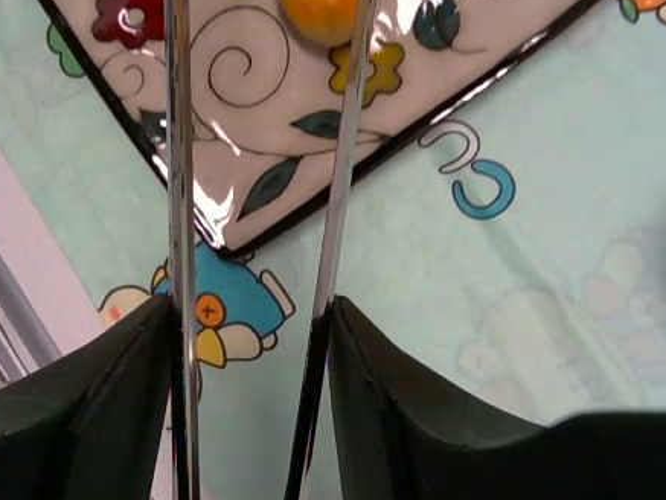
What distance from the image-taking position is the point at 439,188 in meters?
0.270

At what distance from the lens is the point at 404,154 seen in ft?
0.891

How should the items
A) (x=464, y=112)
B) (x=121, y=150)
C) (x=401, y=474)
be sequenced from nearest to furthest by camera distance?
(x=401, y=474) < (x=464, y=112) < (x=121, y=150)

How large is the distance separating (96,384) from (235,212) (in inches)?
7.32

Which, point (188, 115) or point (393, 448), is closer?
point (393, 448)

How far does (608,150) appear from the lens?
0.261m

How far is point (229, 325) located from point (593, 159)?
177 millimetres

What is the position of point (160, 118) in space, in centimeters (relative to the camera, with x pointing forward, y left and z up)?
(27.0, 8.0, 6.1)

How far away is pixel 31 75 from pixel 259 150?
0.132 metres

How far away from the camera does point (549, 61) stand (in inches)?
10.33

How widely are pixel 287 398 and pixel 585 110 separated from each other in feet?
0.600

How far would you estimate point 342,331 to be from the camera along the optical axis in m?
0.120

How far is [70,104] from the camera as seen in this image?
0.290 m

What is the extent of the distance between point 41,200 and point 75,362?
23.0 cm

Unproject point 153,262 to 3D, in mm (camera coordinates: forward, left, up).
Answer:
(287, 89, -6)

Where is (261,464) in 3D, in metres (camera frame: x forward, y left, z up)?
(0.283, 0.035, -0.102)

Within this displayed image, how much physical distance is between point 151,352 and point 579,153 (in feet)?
0.698

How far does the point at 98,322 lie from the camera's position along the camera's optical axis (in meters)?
0.292

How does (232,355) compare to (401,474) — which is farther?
(232,355)

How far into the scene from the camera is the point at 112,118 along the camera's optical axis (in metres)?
0.287

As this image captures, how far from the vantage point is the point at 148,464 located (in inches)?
4.51

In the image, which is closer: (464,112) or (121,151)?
(464,112)

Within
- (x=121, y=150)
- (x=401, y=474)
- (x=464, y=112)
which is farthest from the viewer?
(x=121, y=150)
